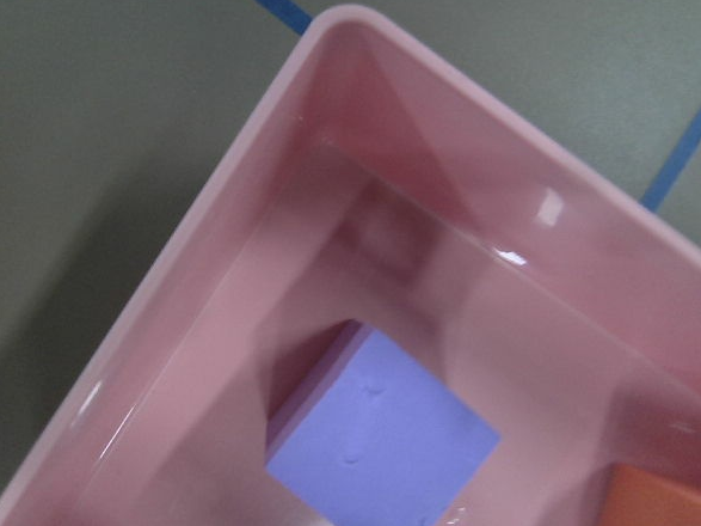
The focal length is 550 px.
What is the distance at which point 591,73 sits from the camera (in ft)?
0.908

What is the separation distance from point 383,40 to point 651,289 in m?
0.130

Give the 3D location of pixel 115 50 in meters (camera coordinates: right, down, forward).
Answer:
(-0.105, -0.094, 0.246)

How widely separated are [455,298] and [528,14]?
0.467 ft

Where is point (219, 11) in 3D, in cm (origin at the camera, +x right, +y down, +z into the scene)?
(-6.0, -11.4, 25.2)

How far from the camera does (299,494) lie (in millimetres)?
189

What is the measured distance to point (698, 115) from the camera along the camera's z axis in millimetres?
284

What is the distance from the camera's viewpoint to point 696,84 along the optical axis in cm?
28.4

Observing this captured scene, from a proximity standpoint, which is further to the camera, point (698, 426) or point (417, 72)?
point (698, 426)

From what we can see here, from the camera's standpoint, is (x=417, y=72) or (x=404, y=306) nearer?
(x=417, y=72)

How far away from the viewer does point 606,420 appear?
10.68 inches

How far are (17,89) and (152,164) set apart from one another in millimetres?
66

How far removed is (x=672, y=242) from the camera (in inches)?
6.52

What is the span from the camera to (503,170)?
0.184 metres

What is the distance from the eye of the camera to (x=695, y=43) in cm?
28.4

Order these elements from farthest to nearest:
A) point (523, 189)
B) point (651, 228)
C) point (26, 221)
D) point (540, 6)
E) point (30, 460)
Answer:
point (540, 6), point (26, 221), point (523, 189), point (651, 228), point (30, 460)

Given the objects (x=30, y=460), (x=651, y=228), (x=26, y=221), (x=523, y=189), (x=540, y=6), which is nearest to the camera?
(x=30, y=460)

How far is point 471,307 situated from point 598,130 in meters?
0.109

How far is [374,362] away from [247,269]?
0.085 metres

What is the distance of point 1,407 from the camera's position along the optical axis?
23.5 centimetres

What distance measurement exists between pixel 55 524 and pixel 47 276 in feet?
0.347

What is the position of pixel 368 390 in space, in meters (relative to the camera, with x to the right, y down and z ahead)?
(0.006, 0.044, 0.193)

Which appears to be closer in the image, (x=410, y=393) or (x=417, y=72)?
(x=417, y=72)
